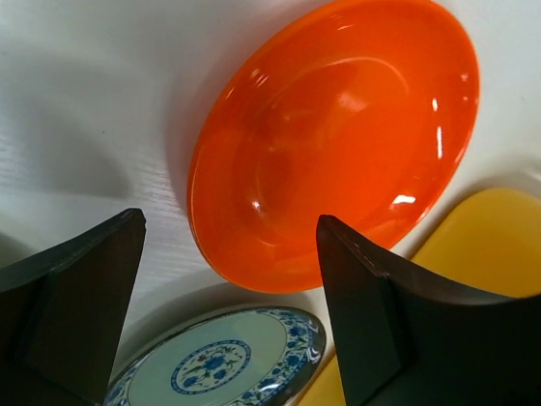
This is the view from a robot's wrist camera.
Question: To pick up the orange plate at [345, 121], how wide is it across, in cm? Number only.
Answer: 14.7

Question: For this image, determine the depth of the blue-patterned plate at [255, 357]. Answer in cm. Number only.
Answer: 25.5

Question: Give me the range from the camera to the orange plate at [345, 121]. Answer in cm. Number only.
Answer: 17.2

